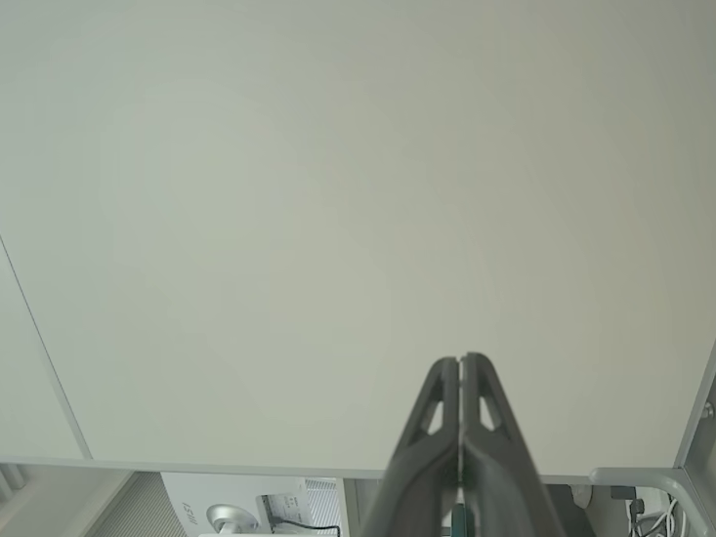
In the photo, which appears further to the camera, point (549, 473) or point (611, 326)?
point (549, 473)

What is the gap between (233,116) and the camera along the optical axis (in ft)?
2.18

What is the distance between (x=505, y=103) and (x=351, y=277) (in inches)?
12.89

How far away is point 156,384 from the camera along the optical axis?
2.837 ft

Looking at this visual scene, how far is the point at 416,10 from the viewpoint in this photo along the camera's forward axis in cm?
58.4

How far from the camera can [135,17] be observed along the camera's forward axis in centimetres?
62.9

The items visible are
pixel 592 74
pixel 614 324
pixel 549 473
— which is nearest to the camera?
pixel 592 74

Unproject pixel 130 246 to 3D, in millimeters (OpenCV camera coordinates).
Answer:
(-318, -30, 761)

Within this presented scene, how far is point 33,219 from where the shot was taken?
764 millimetres

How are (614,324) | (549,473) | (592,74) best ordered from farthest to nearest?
1. (549,473)
2. (614,324)
3. (592,74)

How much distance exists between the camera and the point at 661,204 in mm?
610

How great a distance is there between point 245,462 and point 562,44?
2.788 ft

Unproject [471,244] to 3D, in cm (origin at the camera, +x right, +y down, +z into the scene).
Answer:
(16.4, -3.5, 68.2)

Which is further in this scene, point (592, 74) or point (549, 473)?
point (549, 473)

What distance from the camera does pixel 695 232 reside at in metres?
0.61

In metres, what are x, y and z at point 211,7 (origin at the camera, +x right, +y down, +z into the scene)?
(-0.168, -0.306, 0.613)

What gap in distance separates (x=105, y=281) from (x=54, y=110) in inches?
9.52

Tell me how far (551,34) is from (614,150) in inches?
6.71

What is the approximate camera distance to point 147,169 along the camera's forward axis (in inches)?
27.85

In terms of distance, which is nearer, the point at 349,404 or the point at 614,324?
the point at 614,324

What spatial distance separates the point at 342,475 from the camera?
0.90m

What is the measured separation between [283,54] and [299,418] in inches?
22.40

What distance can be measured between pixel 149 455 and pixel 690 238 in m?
0.98
